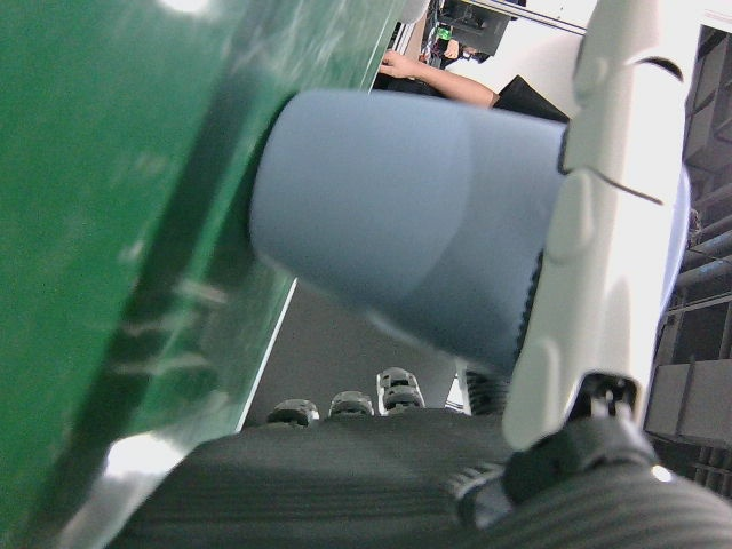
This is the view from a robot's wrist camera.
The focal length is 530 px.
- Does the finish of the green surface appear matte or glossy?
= Glossy, with light reflections
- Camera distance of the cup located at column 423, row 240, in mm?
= 106
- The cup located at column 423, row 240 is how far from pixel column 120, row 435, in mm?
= 67
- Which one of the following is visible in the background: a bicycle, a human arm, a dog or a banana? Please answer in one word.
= Arm
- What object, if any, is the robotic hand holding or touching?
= The robotic hand is holding a pale blue-grey cup.
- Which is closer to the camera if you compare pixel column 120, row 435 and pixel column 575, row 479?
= pixel column 575, row 479
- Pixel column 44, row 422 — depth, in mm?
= 67
